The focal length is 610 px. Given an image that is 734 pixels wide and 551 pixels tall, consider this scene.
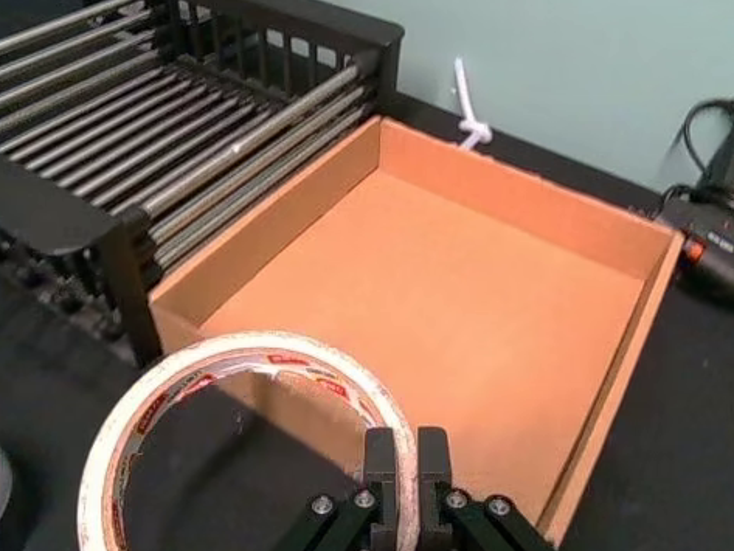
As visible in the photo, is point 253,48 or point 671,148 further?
point 253,48

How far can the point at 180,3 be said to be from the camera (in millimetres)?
468

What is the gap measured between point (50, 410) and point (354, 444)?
14.5 cm

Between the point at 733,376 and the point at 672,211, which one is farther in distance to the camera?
the point at 672,211

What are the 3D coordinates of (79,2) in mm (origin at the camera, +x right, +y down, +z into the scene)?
(-294, -281, 622)

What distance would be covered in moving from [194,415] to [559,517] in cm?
16.3

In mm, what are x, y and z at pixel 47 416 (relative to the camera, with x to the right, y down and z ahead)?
(-144, 64, 281)

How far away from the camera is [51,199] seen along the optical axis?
25.3 centimetres

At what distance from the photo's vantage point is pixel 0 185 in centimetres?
26.0

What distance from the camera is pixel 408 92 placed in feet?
1.684

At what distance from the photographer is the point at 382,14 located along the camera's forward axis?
0.486m

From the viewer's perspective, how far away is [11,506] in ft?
0.761

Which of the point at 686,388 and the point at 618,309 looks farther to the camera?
the point at 618,309

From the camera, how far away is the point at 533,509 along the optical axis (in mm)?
255

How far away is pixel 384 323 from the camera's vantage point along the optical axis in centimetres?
32.4

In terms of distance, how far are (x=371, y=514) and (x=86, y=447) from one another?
170 mm

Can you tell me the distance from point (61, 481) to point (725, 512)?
28.0cm
